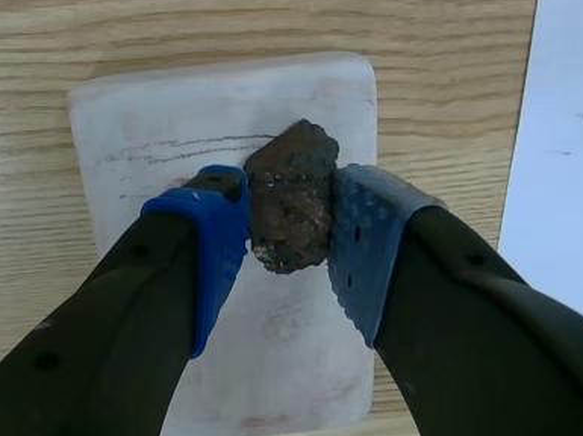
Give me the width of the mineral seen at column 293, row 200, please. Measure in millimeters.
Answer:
19 mm.
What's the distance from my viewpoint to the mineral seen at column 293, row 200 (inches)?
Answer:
5.5 in.
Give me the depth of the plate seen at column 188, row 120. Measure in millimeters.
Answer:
122 mm.
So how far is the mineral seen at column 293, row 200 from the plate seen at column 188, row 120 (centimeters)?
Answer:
3.3 cm.
